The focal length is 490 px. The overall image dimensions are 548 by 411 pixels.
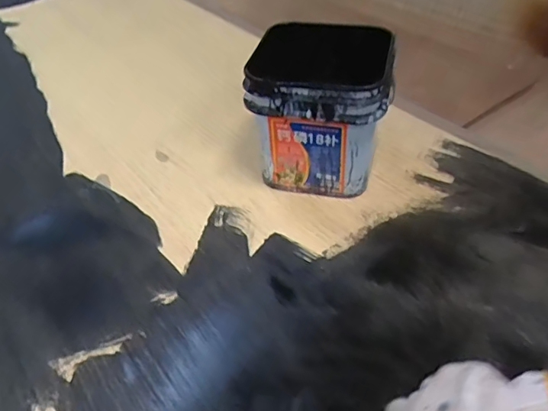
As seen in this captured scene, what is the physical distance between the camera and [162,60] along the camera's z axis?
3.727 feet

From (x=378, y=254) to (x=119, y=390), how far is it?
370 mm

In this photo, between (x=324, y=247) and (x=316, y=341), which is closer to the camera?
(x=316, y=341)

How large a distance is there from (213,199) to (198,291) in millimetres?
178

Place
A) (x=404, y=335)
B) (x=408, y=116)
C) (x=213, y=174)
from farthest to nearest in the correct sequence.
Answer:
(x=408, y=116), (x=213, y=174), (x=404, y=335)

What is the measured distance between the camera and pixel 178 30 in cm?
122.2

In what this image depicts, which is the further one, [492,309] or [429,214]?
[429,214]

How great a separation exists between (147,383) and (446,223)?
0.461 meters

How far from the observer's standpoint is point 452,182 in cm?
78.1

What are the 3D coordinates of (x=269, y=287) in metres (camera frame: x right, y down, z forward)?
(-0.006, 0.109, 0.646)

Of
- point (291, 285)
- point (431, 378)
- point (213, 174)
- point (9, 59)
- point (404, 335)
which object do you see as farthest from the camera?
point (9, 59)

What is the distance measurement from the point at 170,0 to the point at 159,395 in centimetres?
109.8

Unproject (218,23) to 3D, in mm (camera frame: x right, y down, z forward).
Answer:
(-141, -464, 1238)

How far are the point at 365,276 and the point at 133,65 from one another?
0.771 metres

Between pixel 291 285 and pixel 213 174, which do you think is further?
pixel 213 174

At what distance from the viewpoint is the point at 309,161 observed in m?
0.728

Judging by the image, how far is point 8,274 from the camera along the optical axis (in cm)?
67.2

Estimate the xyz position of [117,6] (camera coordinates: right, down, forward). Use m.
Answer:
(-0.410, -0.522, 1.276)

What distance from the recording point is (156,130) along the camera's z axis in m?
0.916

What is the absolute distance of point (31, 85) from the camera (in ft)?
3.485

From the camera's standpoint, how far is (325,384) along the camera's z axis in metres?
0.540

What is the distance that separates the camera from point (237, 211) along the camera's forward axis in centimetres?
75.4

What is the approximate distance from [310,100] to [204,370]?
36.7cm
